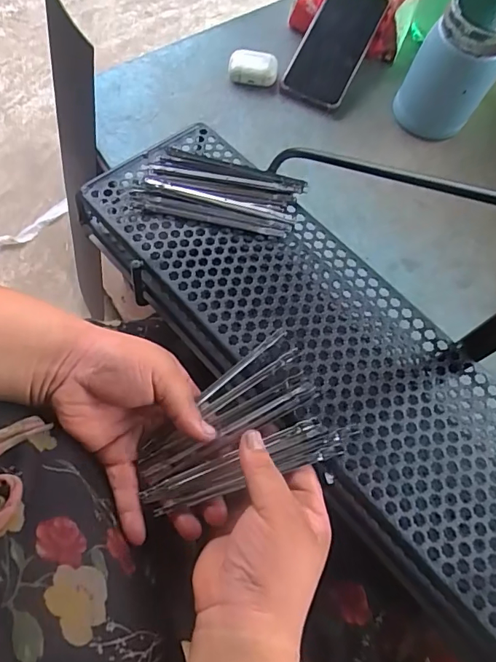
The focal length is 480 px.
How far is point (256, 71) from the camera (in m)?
0.603
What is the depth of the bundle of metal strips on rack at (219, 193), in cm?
41.9
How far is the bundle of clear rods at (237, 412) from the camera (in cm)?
33.8
